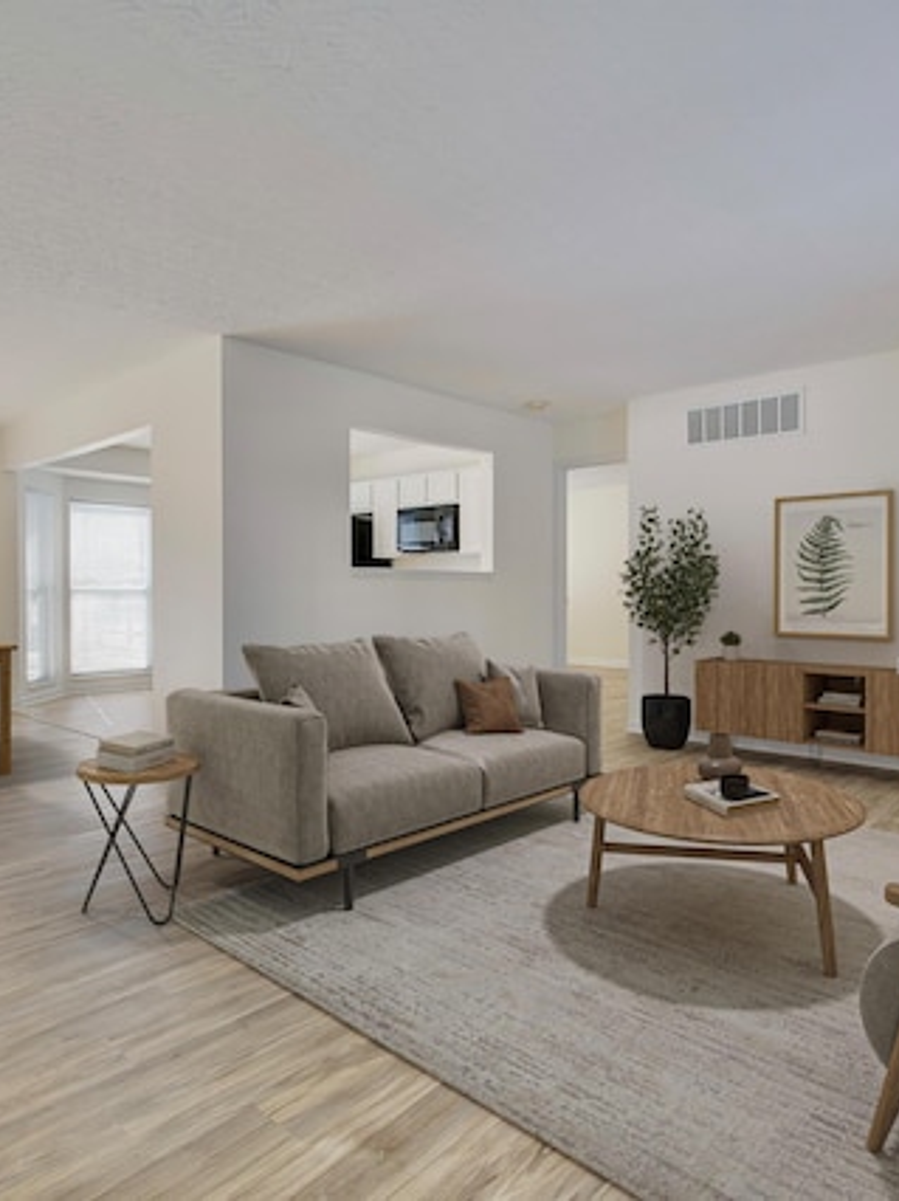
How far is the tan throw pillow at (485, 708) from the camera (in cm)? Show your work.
Endpoints: (458, 704), (519, 704)
Physical size: about 30.1 cm
Size in pixels = 519 - 458 = 61 px
Focal length: about 810 px
Distance from the camera = focal length * physical size / size in pixels = 810 * 30.1 / 61 = 399.7 cm
